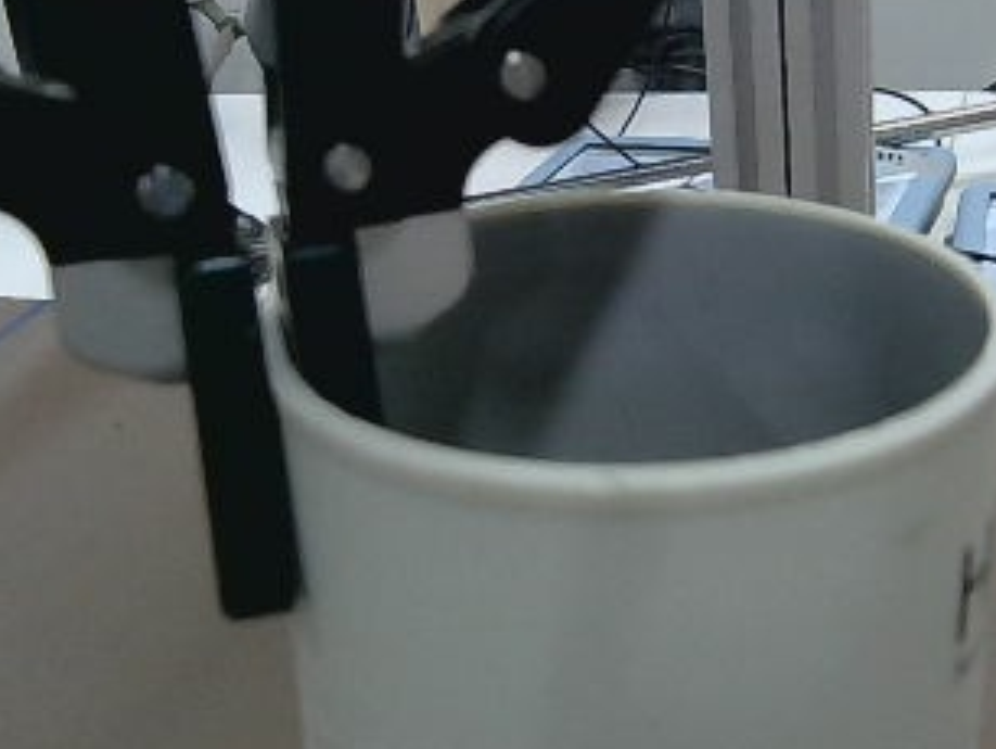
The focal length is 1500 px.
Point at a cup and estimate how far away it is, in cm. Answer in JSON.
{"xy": [646, 565], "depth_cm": 14.3}
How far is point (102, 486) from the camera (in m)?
0.599
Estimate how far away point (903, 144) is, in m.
1.080
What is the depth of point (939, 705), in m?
0.162
